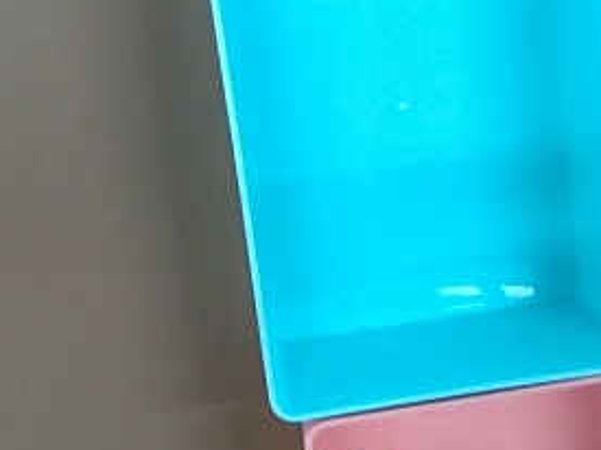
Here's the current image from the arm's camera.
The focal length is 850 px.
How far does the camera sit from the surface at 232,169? 57.1 centimeters.
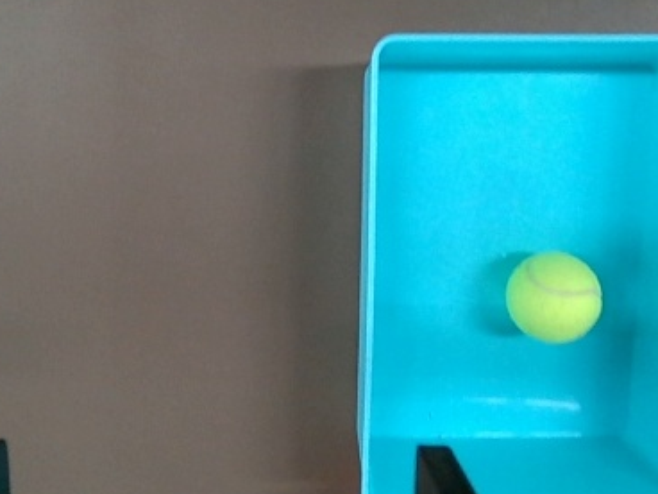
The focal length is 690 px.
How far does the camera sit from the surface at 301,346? 55.5 centimeters.
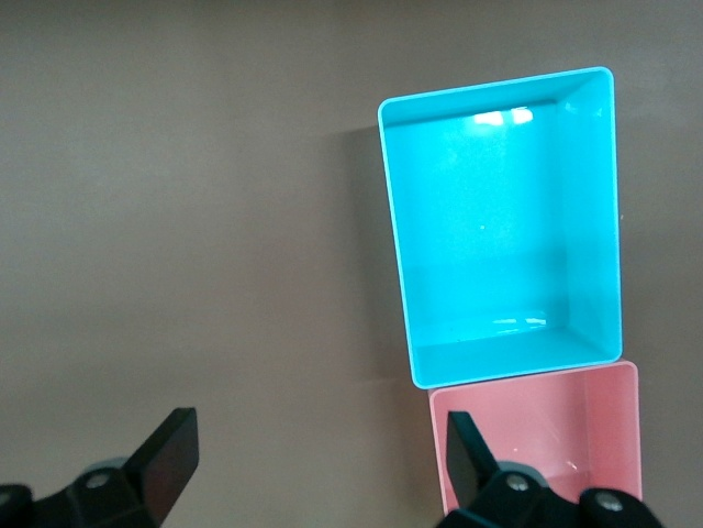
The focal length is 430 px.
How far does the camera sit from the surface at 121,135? 53.6 centimeters.
